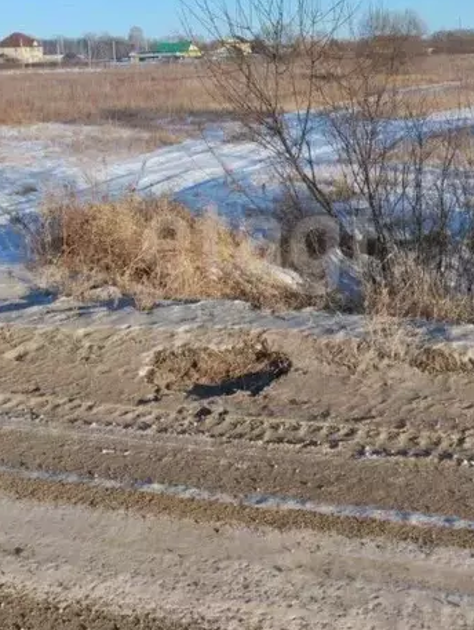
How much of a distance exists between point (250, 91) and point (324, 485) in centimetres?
505

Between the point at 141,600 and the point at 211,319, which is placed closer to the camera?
the point at 141,600

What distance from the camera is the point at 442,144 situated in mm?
8273

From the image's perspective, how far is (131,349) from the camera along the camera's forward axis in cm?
505

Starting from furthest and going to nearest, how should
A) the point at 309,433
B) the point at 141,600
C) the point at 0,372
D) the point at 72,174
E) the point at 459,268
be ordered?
the point at 72,174, the point at 459,268, the point at 0,372, the point at 309,433, the point at 141,600

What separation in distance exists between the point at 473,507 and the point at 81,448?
182 centimetres

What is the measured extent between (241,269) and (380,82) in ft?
7.46

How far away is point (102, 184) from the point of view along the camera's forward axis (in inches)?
499

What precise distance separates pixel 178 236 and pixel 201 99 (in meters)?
23.8

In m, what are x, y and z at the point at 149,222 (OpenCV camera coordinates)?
(-0.82, -0.86, 7.57)

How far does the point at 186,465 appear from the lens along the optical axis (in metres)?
3.76

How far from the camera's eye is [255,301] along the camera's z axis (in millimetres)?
6658

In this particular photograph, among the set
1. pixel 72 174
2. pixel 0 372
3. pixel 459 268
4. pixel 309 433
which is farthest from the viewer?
pixel 72 174

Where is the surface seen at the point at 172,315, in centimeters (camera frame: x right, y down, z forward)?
(-43, 0, 545)

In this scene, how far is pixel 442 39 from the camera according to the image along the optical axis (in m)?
9.40

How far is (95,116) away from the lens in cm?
2631

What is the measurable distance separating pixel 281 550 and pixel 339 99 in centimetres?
553

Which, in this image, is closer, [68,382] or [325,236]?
[68,382]

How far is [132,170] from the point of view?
16131mm

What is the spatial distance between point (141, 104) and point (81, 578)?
90.9 feet

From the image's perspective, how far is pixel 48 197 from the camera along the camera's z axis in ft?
28.3

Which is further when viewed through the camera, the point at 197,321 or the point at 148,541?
the point at 197,321

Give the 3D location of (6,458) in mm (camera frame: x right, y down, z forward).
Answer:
(-1081, 666, 3921)
